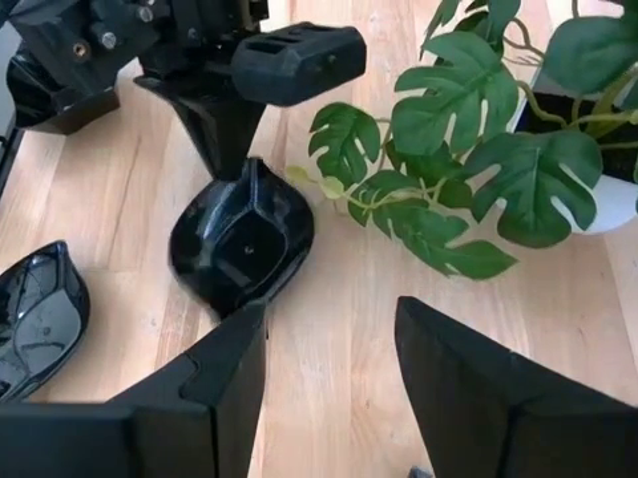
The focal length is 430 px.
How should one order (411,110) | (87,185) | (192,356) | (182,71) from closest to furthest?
(192,356) < (411,110) < (182,71) < (87,185)

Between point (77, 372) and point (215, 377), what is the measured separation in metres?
0.246

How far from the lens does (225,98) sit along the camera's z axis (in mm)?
222

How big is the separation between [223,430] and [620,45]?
0.174 metres

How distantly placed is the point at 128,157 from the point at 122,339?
0.141 metres

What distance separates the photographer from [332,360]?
0.802ft

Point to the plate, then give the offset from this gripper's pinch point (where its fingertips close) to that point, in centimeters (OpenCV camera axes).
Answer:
(242,252), offset (-4.7, -1.1, 14.0)

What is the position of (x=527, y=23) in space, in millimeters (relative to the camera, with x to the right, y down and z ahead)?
(150, -157, 324)

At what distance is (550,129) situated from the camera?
0.664 feet

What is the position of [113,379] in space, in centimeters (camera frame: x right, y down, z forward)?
(-12.6, 8.6, 25.5)

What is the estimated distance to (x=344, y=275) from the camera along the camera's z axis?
264mm

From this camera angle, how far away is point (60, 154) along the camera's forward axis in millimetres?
333

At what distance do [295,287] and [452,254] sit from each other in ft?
0.333

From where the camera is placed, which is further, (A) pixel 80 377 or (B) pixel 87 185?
(B) pixel 87 185

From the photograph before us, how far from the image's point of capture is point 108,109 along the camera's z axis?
0.338m

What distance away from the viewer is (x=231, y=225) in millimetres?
256

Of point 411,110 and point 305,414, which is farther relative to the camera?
point 305,414

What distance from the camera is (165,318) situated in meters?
0.266
